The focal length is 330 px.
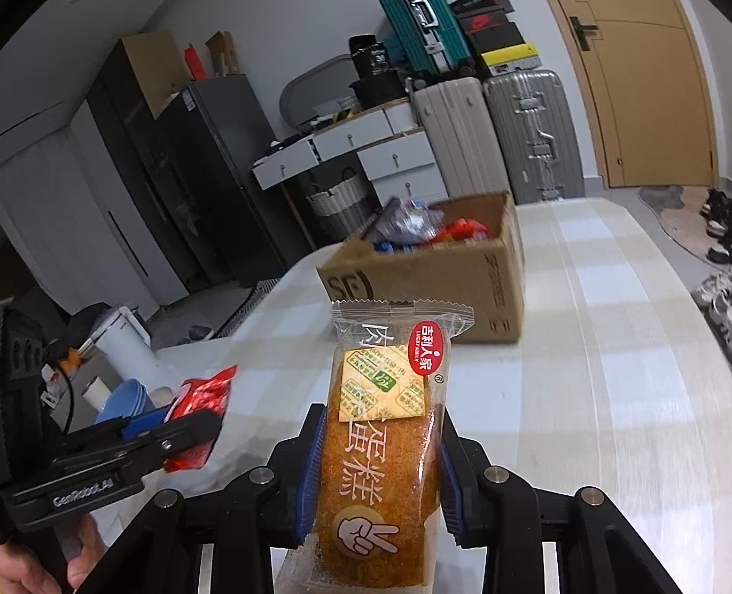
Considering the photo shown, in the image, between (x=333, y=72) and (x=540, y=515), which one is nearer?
(x=540, y=515)

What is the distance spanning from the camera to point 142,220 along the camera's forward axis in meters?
2.286

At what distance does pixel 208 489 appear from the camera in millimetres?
272

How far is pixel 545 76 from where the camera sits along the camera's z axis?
3.183ft

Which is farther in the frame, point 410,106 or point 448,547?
point 410,106

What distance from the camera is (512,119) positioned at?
45.10 inches

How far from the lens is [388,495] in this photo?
0.085 metres

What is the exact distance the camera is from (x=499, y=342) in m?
0.290

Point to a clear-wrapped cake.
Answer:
(381,466)

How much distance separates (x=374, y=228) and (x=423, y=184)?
1.252 meters

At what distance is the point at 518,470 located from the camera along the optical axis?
182mm

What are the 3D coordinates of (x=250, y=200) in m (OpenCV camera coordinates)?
(-0.680, -0.579, 1.802)

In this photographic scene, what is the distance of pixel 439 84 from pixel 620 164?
3.995 feet

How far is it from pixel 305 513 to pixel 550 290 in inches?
13.37

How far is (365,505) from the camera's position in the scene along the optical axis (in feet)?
0.275

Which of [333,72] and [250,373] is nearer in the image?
[250,373]

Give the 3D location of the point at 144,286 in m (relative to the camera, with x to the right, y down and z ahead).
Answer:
(-2.242, -0.166, 2.782)

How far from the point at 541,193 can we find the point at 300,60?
159.9cm
